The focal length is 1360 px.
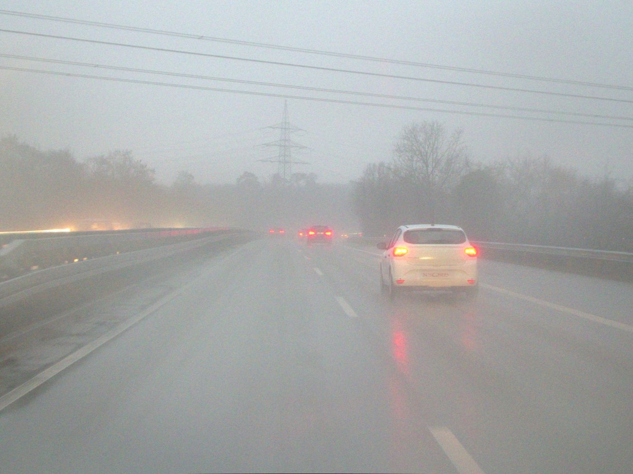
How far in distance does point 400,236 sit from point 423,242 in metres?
0.46

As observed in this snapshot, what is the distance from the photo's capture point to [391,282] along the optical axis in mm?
25165

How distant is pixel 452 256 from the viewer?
25137 mm

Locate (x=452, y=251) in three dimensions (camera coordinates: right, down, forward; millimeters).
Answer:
(2505, 273, 25114)

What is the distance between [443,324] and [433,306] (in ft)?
1.26

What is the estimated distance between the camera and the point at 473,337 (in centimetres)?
2518

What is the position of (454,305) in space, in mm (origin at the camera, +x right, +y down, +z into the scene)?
(2548, 1266, 25123)

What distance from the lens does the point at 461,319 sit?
82.5 ft

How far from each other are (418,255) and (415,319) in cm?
119

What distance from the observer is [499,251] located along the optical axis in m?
25.1

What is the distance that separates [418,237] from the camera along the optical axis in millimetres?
25365

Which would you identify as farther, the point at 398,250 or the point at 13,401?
the point at 398,250

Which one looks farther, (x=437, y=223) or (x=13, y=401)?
(x=437, y=223)

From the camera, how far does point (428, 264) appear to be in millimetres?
25161

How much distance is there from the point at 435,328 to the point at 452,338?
0.35 metres

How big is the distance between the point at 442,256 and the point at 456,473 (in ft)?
55.6

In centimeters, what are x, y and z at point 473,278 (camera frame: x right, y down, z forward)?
(291, 76, 2513)

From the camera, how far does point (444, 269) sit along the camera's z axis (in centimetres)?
2509

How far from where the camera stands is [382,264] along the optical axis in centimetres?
2517

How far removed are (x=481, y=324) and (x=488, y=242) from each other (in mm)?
1515
